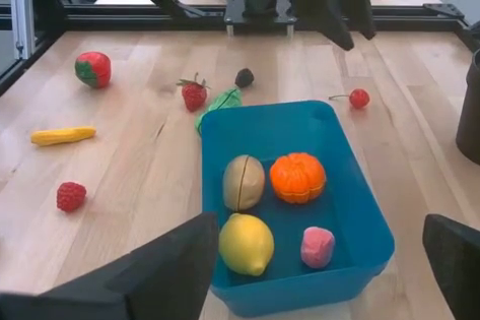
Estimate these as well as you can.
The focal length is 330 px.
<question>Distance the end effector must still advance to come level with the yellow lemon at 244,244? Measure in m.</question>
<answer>Roughly 0.120 meters</answer>
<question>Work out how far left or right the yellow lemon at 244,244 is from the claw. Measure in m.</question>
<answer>0.045 meters left</answer>
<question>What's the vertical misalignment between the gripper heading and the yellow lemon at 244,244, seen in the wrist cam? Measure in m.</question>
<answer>0.075 meters down</answer>
